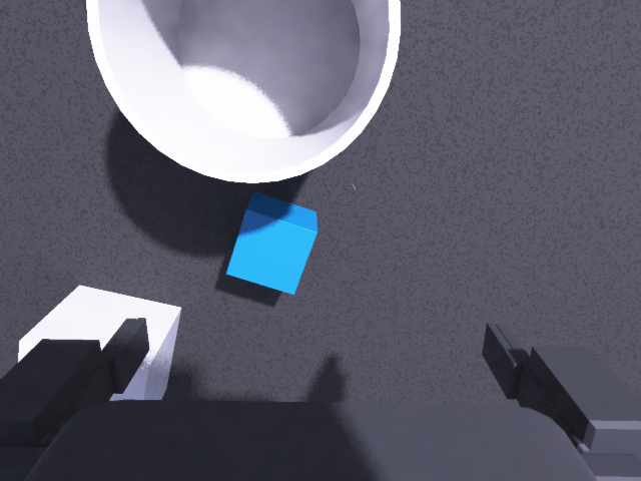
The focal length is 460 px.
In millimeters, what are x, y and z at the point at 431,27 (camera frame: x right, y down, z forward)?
(48, -93, 201)

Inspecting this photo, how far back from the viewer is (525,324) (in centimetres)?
25.3

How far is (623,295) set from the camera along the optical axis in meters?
0.248

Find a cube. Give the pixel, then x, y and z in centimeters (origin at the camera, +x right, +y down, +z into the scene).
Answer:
(273, 244), at (-2.0, 0.2, 20.0)

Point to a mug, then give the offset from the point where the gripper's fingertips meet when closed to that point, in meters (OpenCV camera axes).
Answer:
(246, 77), offset (-0.031, -0.098, 0.073)

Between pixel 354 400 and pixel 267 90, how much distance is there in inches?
6.93

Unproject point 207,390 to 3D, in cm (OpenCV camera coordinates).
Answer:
(-6.4, 8.5, 26.3)

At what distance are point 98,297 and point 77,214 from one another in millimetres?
42

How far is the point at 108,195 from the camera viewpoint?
224 millimetres

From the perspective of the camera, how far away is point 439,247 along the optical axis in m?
0.237

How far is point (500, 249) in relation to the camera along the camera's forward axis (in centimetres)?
23.8

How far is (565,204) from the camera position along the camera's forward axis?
23.0 centimetres

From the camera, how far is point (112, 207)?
0.226 metres

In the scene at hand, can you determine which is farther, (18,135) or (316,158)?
(18,135)

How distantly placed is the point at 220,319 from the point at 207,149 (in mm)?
119

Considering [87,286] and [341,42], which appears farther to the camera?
[87,286]

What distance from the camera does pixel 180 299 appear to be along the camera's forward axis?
0.243m

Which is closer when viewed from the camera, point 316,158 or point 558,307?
point 316,158

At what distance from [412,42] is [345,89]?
0.036 metres
